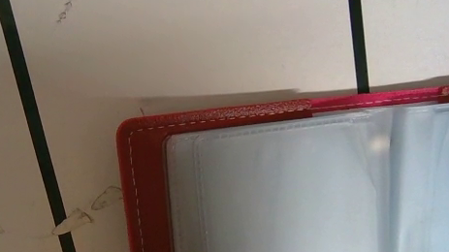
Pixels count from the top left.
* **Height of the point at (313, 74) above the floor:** 0.000 m
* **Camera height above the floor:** 0.114 m
